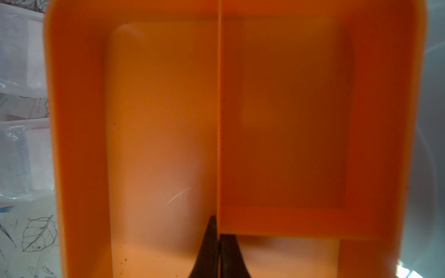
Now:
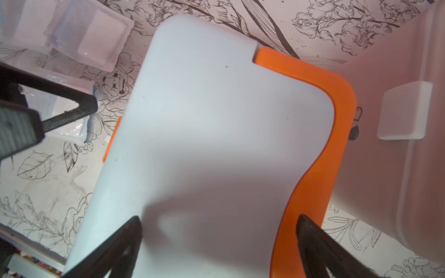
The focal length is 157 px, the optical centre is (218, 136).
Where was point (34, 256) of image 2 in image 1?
out of view
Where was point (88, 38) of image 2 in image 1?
[34, 62]
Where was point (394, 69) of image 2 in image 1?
out of view
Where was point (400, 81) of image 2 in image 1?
out of view
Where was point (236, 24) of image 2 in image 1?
out of view
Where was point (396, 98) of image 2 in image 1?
out of view
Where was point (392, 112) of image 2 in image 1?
out of view
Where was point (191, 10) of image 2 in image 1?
out of view
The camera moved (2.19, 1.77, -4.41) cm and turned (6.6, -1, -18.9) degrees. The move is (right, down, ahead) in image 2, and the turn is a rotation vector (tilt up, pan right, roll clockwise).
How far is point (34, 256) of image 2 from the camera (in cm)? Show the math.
In image 1: out of view, so can't triangulate
Depth ≈ 24.1 cm
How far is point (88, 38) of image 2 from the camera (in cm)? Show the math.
In image 1: (34, 62)
Lens distortion: small, but non-square pixels can throw off triangulation
Depth ≈ 25.4 cm
